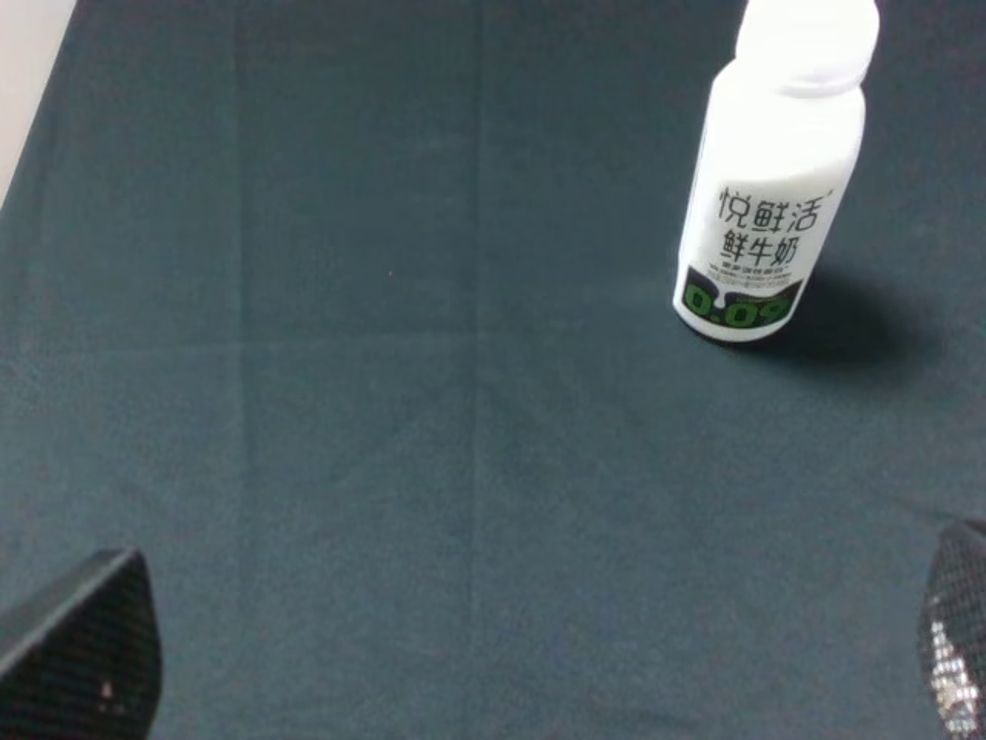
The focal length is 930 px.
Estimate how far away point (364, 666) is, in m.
0.319
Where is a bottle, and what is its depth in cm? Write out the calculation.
Pixel: (786, 116)
Endpoints: (700, 151), (848, 181)
Size in pixels = sqrt((848 - 700)^2 + (181 - 151)^2) = 151 px
Real size: about 5.0 cm
Distance = focal length * real size / size in pixels = 930 * 5.0 / 151 = 30.8 cm
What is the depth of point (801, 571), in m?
0.338
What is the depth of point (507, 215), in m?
0.420
